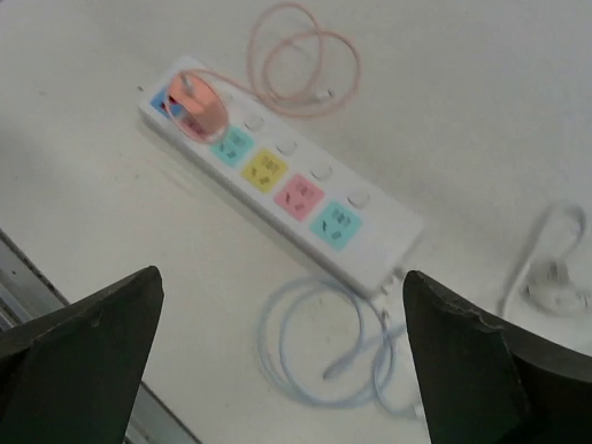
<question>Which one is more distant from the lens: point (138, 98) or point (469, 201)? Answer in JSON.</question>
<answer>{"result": "point (138, 98)"}</answer>
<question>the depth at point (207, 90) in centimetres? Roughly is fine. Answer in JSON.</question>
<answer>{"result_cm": 40}</answer>
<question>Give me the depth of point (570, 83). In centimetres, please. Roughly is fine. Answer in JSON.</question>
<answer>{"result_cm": 42}</answer>
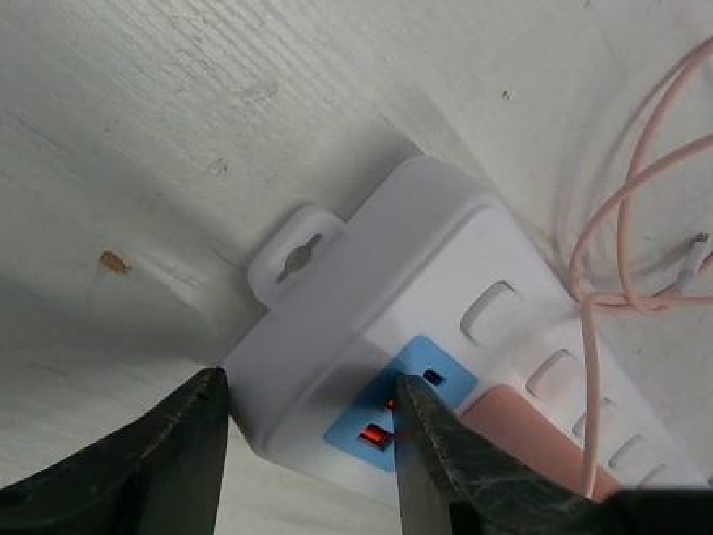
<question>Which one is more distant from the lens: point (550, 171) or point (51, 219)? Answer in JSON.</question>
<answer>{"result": "point (550, 171)"}</answer>
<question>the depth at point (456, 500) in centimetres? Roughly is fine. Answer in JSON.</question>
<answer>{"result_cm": 7}</answer>
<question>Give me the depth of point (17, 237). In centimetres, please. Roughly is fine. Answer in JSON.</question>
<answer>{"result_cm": 12}</answer>
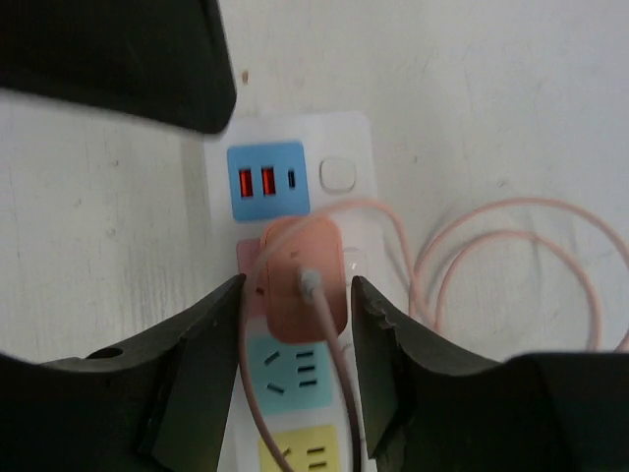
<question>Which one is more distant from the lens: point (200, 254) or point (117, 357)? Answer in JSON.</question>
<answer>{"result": "point (200, 254)"}</answer>
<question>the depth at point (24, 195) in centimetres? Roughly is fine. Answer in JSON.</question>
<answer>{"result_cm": 19}</answer>
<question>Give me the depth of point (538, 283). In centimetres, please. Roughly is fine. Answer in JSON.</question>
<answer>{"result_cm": 21}</answer>
